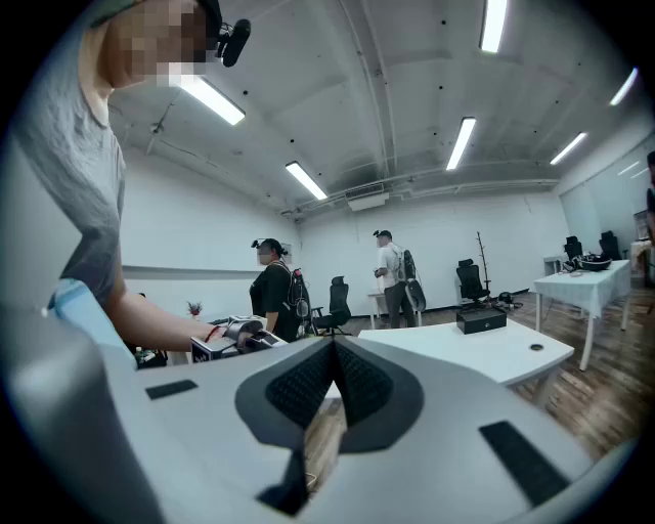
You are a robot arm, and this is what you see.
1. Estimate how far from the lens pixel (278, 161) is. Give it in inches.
92.8 inches.
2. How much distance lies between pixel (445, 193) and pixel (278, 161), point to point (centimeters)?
368.1 centimeters.
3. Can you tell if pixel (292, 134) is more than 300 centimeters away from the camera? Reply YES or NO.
NO.
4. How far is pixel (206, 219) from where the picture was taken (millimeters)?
2004 millimeters.
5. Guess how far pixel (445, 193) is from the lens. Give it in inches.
118.1 inches.
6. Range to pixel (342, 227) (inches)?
153.1 inches.
